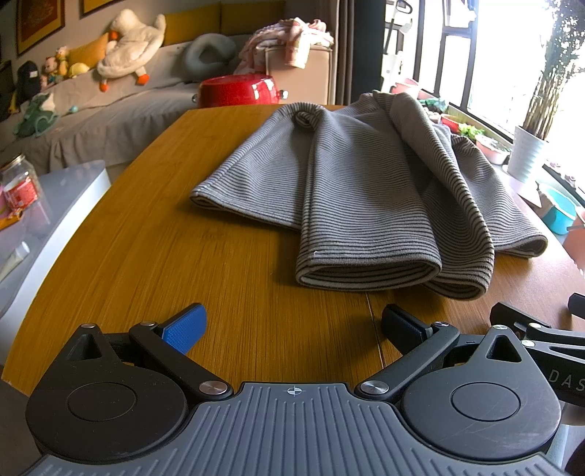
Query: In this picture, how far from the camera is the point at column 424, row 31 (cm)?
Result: Estimated at 270.9 cm.
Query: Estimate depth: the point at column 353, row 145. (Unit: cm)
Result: 29.9 cm.
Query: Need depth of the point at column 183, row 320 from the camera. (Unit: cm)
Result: I'd say 11.3 cm.
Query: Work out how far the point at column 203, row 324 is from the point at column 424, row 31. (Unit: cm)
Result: About 443.2 cm.
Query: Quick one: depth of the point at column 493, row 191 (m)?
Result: Roughly 0.233 m.
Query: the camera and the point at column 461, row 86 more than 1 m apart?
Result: yes
